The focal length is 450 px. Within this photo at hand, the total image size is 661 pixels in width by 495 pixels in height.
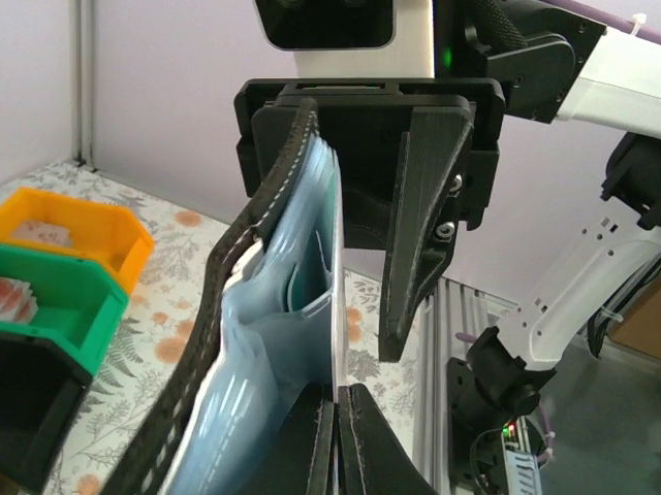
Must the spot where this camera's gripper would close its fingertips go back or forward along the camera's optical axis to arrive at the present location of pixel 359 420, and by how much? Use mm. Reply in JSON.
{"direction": "back", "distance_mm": 23}

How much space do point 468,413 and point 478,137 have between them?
19.11 inches

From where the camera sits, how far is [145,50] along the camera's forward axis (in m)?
0.739

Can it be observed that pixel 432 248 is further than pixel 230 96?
No

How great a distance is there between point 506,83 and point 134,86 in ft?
2.381

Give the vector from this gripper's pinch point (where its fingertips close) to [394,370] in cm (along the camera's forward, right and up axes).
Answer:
(53.8, 8.9, -14.0)

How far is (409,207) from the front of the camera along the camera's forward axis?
129 mm

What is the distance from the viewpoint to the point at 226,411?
0.230 feet

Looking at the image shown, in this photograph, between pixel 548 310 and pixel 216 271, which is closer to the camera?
pixel 216 271

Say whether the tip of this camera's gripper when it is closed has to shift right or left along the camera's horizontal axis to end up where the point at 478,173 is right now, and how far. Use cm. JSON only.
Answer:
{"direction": "right", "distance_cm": 5.9}

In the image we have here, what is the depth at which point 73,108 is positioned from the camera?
79.3 centimetres

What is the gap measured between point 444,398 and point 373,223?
0.508 meters

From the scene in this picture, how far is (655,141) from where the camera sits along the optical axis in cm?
37.8

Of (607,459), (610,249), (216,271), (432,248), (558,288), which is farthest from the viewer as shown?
(607,459)

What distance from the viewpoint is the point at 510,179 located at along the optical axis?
73.7 cm

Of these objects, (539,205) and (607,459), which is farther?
(539,205)

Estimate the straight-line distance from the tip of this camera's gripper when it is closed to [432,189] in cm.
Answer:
6.9

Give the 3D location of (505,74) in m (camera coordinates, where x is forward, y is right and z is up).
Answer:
(0.222, 0.087, 0.086)

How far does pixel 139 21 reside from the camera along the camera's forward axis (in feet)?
2.348

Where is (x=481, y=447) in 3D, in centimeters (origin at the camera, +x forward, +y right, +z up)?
(55.5, 18.9, -24.9)

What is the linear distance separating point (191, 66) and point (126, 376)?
19.91 inches

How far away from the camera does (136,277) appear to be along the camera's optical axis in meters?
0.587

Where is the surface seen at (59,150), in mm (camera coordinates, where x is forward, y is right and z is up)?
(799, -491, 177)

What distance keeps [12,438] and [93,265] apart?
190 mm

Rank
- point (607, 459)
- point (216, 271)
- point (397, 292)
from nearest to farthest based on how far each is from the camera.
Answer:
point (216, 271)
point (397, 292)
point (607, 459)

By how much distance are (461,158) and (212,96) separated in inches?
27.63

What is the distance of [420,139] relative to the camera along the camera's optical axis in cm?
13.8
